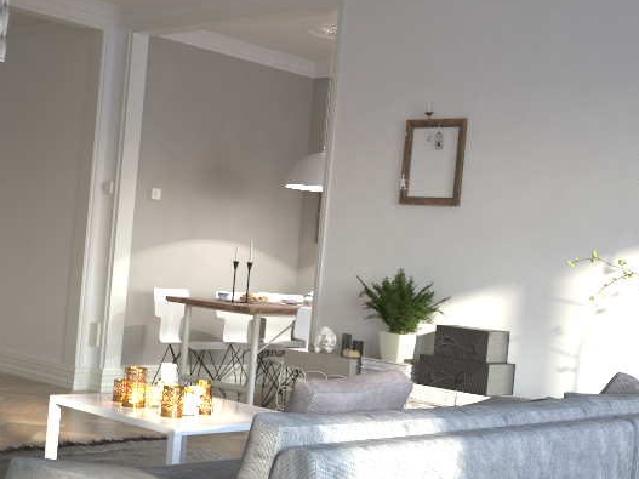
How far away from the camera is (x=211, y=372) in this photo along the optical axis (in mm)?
8662

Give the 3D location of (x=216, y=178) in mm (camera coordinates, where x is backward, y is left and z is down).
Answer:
(-8641, 831, -487)

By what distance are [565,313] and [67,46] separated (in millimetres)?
4522

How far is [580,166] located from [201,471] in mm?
2909

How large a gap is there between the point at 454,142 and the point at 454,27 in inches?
24.7

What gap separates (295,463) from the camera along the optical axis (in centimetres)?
225

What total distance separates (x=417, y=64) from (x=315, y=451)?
407 cm

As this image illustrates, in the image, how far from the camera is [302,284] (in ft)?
30.7

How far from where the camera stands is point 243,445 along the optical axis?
6.08 meters

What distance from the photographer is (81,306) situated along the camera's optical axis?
772 centimetres

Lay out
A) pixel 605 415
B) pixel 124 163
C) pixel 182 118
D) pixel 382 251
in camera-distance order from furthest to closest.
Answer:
1. pixel 182 118
2. pixel 124 163
3. pixel 382 251
4. pixel 605 415

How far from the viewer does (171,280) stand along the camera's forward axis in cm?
834

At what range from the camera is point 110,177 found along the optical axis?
25.6ft

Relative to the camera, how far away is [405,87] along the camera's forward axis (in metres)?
6.07

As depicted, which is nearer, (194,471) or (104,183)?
(194,471)

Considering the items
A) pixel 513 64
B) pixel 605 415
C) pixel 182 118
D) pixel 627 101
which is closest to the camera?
pixel 605 415

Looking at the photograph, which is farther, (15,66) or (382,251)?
(15,66)

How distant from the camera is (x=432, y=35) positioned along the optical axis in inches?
235

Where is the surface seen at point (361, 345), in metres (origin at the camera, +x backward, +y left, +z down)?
(-5.99, -0.23, 0.59)

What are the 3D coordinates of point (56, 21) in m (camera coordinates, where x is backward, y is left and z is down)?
(-7.57, 1.86, -1.54)

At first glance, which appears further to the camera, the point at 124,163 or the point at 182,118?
the point at 182,118

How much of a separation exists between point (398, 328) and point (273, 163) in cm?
368

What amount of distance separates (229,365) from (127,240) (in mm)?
1600
